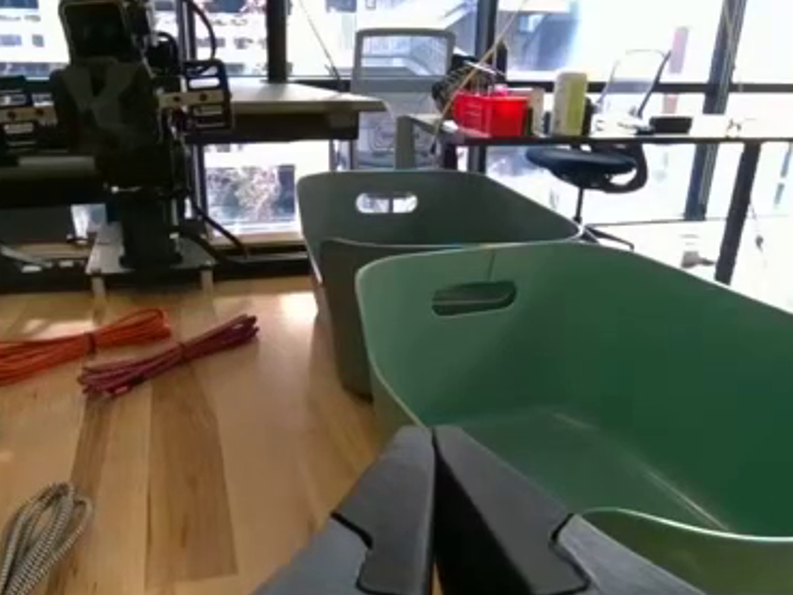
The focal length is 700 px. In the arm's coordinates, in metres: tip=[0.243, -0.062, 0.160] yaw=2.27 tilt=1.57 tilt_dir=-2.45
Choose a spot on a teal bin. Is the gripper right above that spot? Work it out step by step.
Teal bin: at (791, 462)
Spot straight below the gripper: below the picture
Offset right in the picture: about 0.197 m
Offset up in the picture: about 0.200 m
Picture right, in the arm's axes = (cos(yaw), sin(yaw)) = (cos(2.27), sin(2.27)) = (-0.644, 0.765)
Picture up, in the arm's axes = (-sin(yaw), cos(yaw)) = (-0.765, -0.644)
Move = offset right * picture right + offset up * picture up = 0.197 * (-0.644, 0.765) + 0.200 * (-0.765, -0.644) = (-0.280, 0.022) m
Target = tip + move = (0.243, -0.062) + (-0.280, 0.022) = (-0.037, -0.040) m
Distance to move = sqrt((-0.280)^2 + 0.022^2) = 0.281 m
Lined up (within 0.02 m)? 0.281 >= 0.02, so no
